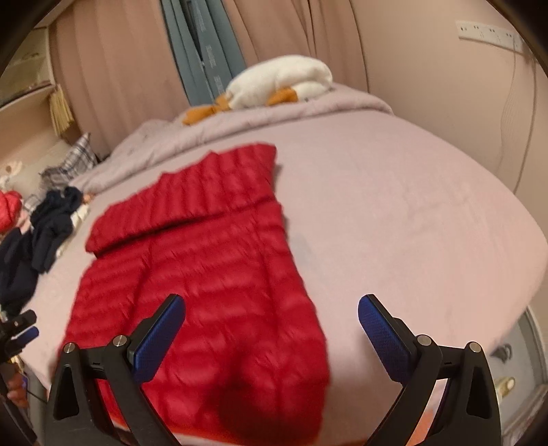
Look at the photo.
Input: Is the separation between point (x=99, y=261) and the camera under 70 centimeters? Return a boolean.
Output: True
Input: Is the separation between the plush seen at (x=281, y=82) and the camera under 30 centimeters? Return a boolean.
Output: False
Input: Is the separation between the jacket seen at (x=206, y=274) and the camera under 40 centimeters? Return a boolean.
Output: True
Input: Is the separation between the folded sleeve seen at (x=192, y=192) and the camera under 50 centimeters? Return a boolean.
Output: True
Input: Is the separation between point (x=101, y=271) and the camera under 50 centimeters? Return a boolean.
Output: True
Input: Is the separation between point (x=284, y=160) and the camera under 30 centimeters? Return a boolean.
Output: False
